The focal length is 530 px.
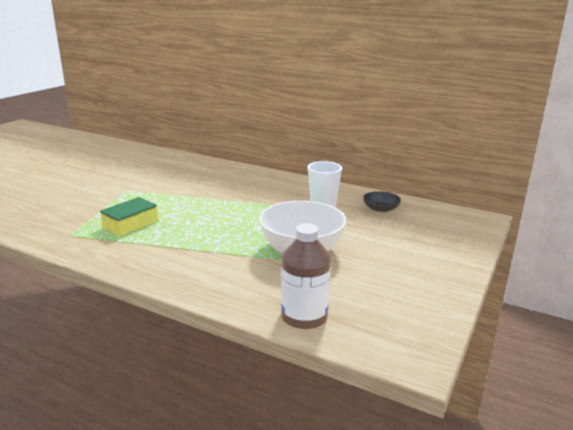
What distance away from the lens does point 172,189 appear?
1.22 m

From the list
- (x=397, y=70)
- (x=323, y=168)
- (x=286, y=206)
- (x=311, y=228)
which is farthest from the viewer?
(x=397, y=70)

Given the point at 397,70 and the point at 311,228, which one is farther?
the point at 397,70

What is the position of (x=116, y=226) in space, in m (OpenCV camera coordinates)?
(-0.315, 0.021, 0.989)

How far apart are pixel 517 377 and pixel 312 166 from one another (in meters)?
1.17

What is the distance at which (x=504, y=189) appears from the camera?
4.244 feet

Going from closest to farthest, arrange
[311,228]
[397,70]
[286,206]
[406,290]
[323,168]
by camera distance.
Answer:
[311,228] → [406,290] → [286,206] → [323,168] → [397,70]

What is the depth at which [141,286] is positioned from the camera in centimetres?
84.8

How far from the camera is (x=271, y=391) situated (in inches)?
66.61

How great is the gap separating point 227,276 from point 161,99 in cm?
99.1

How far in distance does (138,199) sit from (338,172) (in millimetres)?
402

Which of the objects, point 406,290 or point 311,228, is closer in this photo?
point 311,228

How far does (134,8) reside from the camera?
5.307ft

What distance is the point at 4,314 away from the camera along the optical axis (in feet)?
6.70

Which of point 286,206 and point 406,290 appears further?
point 286,206

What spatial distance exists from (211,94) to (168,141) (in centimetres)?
25.0

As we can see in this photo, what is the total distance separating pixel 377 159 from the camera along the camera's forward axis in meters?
1.42

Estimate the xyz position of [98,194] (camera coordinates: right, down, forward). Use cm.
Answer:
(-41.6, -4.5, 118.3)

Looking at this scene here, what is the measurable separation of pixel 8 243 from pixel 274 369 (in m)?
1.04

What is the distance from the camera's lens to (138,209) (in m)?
1.02

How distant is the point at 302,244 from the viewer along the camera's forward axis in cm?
72.0

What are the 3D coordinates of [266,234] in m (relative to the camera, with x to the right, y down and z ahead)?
(-0.034, 0.033, 0.904)

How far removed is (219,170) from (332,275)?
1.810 feet
